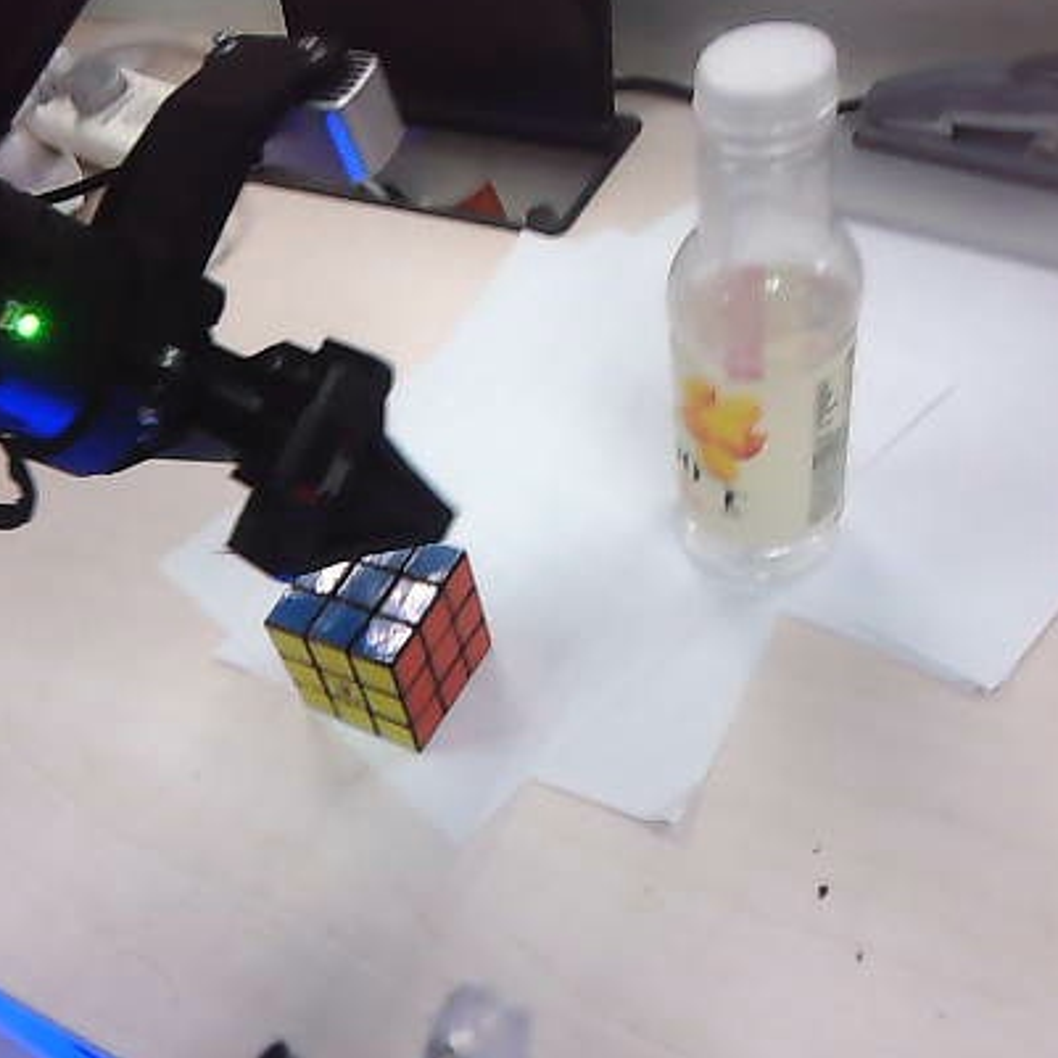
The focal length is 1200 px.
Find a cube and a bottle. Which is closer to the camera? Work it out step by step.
Cube: pixel (381, 637), depth ≈ 42.6 cm
Bottle: pixel (766, 280), depth ≈ 38.0 cm
Depths: 38.0 < 42.6
Closer to the camera: bottle
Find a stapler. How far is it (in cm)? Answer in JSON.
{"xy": [1030, 120], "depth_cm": 58.0}
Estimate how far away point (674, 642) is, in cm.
47.1
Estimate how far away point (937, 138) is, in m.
0.613
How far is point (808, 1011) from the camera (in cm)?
37.8
